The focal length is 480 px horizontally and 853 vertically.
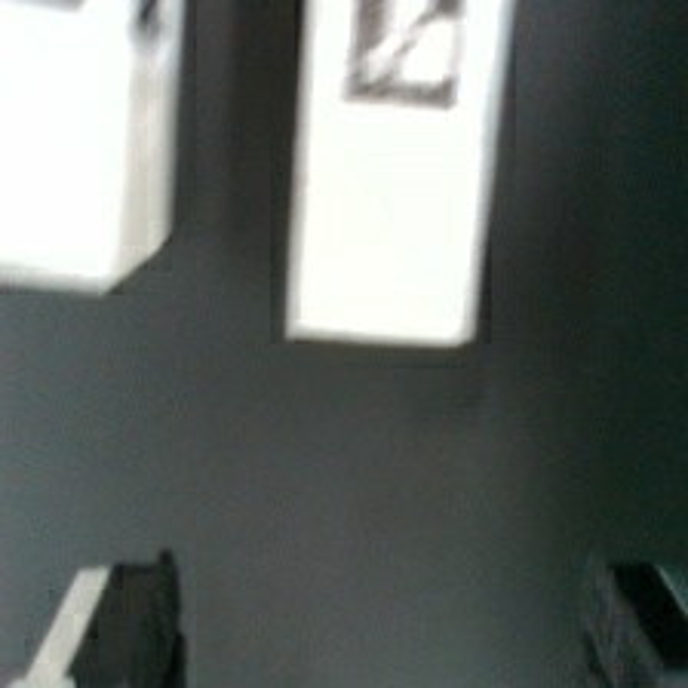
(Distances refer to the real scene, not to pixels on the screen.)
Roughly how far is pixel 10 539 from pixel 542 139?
0.442ft

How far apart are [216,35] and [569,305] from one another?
91 millimetres

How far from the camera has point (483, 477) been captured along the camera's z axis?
123mm

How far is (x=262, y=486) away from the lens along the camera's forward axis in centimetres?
11.9

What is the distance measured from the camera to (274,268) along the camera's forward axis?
11.3cm

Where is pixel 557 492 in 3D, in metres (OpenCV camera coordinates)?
(0.054, 0.023, 0.127)

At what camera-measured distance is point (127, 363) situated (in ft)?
0.36

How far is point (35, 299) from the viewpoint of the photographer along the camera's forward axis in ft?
0.36

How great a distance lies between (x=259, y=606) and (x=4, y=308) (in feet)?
0.23

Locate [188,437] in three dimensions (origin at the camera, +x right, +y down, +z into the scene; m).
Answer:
(-0.038, 0.013, 0.114)

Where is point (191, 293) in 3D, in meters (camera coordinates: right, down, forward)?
(-0.036, -0.006, 0.111)

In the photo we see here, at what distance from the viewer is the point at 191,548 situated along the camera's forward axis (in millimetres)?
119

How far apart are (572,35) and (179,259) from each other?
0.10 meters

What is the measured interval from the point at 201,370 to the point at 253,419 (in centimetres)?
1.4

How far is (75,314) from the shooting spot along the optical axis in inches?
4.32

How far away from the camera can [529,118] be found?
0.11m

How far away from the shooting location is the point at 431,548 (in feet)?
0.41

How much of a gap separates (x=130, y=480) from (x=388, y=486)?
0.06 metres
